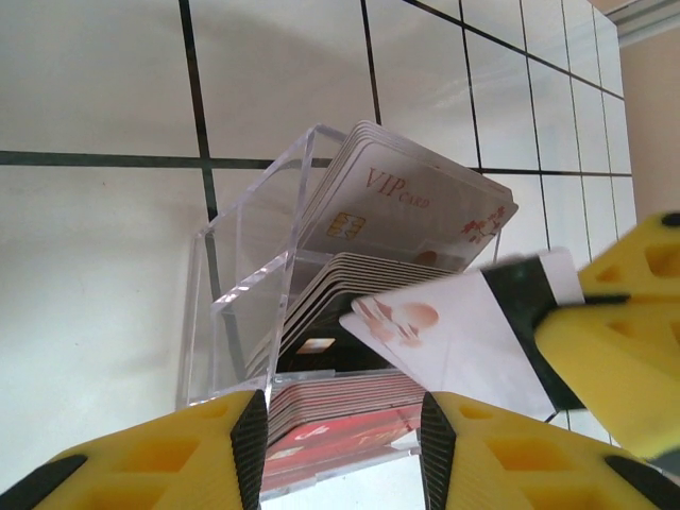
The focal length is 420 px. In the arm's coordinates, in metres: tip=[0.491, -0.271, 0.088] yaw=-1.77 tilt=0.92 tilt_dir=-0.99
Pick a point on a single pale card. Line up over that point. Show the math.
Single pale card: at (457, 340)
Where the gripper would land: (272, 393)
Offset right in the picture ≈ 0.037 m
Offset up in the picture ≈ 0.015 m
Picture right, in the arm's axes = (cos(yaw), sin(yaw)) = (cos(-1.77), sin(-1.77)) = (-0.198, -0.980)
Picture up, in the arm's axes = (-sin(yaw), cos(yaw)) = (0.980, -0.198)
Move = offset right × picture right + offset up × picture up = 0.037 × (-0.198, -0.980) + 0.015 × (0.980, -0.198) = (0.007, -0.039) m
New position = tip + move = (0.491, -0.271) + (0.007, -0.039) = (0.498, -0.310) m
Length of the move = √(0.007² + (-0.039)²) = 0.040 m
Lined up already (within 0.02 m)? 0.040 ≥ 0.02, so no
